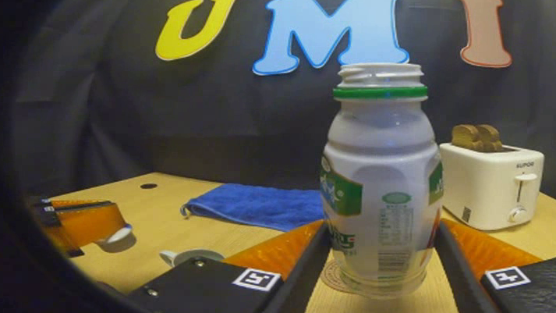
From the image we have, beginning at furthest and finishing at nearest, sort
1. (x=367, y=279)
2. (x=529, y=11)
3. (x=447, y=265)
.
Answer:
(x=529, y=11) > (x=367, y=279) > (x=447, y=265)

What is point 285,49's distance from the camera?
1.646 feet

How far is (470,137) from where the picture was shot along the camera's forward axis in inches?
12.07

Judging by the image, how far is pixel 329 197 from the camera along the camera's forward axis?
0.112 metres

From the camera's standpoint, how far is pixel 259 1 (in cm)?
50.1

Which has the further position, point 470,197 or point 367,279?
point 470,197

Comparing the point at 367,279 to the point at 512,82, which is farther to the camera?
the point at 512,82

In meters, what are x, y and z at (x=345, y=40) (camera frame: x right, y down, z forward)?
(0.128, -0.288, 0.446)

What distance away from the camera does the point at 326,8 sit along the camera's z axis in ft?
1.453

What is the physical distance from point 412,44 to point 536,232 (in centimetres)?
50.9

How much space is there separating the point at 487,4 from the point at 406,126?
2.040 feet

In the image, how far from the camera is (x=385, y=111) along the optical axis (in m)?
0.088

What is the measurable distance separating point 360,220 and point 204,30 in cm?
73.5

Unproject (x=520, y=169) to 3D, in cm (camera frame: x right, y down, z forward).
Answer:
(34.1, 3.0, 20.2)

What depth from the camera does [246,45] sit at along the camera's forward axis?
0.539 meters

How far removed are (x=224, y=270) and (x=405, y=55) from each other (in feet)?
1.707

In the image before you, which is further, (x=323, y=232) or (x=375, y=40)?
(x=375, y=40)

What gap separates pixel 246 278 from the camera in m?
0.081

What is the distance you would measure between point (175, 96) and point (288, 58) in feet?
1.400

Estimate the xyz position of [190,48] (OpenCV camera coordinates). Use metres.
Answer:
(-0.321, -0.361, 0.626)

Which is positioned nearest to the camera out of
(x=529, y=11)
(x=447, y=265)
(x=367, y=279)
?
(x=447, y=265)

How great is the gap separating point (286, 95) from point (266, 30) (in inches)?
8.13

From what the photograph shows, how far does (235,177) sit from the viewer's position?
655mm
